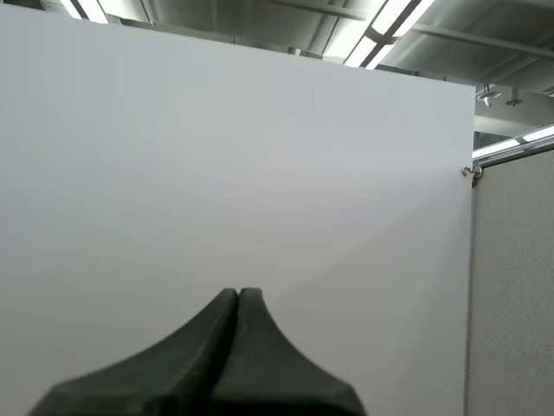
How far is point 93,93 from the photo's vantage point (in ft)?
1.574

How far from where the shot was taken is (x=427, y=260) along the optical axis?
1.820 feet

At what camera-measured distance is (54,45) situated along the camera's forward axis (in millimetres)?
473

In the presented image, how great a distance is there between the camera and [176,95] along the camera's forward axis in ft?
1.634

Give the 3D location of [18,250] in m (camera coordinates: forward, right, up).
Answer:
(0.459, -0.360, -0.055)

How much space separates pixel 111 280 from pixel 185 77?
12.45 inches

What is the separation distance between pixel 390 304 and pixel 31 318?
52.9 cm

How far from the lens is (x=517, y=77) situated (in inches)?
102.70

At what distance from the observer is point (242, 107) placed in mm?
512

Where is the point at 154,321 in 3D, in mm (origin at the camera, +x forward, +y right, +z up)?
(483, -181, -159)

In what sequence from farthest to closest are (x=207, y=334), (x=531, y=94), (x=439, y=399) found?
(x=531, y=94)
(x=439, y=399)
(x=207, y=334)

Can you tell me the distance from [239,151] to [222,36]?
6.870 ft

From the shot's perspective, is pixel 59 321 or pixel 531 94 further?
pixel 531 94

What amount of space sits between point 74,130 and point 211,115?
0.640 ft

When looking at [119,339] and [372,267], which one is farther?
[372,267]

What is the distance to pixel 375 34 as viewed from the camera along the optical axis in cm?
197.3

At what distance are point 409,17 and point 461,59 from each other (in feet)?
2.921

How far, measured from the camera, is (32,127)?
1.525 feet

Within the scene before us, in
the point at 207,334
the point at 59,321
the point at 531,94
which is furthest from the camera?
the point at 531,94

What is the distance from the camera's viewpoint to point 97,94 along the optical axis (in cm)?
48.0

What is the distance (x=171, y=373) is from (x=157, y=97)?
505mm

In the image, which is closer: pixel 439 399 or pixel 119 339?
pixel 119 339

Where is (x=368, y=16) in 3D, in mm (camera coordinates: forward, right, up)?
(2066, 554, 1213)
